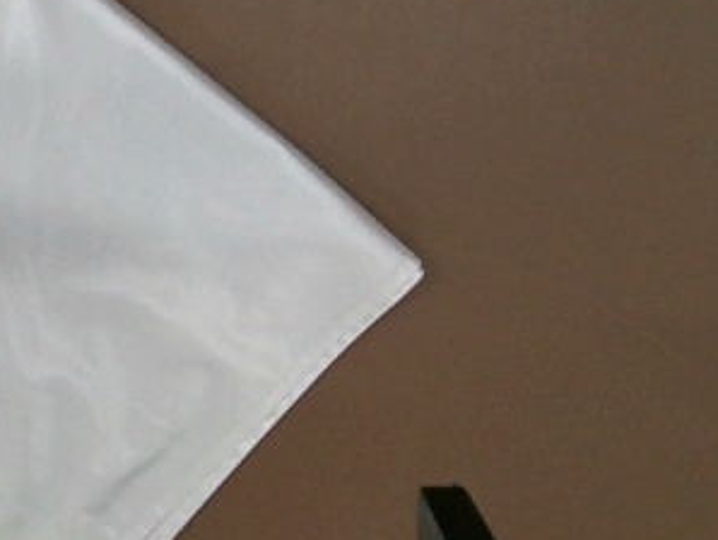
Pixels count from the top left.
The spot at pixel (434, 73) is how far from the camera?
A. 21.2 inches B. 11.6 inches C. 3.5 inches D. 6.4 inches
A.
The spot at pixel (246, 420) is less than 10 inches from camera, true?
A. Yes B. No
B.
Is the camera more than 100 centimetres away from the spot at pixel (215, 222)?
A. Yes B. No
B.
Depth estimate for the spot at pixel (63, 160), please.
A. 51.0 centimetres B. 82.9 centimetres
A.
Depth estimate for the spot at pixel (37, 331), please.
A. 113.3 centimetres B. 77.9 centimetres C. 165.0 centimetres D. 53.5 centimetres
D.
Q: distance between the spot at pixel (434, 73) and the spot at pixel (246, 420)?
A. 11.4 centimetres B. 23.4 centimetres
B.
